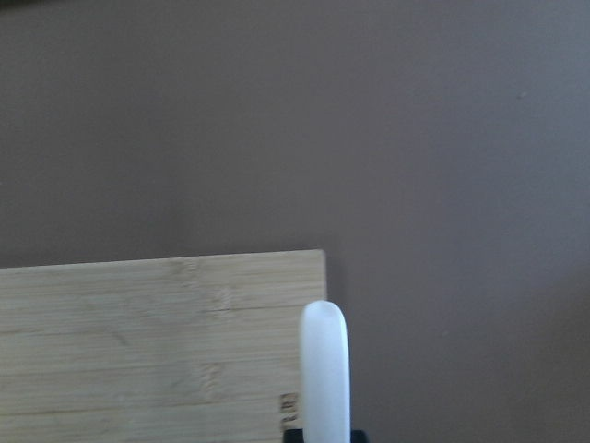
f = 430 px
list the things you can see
a light wooden board, a long white rounded object, and a grey-brown surface.
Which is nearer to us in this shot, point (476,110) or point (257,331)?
point (257,331)
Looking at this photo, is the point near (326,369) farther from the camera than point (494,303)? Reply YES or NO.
NO
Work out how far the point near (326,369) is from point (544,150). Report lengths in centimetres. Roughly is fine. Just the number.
25
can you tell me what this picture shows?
it's a close view of a plain grey-brown surface with a light wooden board on it and a long white rounded object sticking up from the bottom edge.
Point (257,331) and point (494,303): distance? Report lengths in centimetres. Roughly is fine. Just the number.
16
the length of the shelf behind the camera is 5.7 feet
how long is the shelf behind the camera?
5.7 feet
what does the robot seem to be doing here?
probably handling a long white object
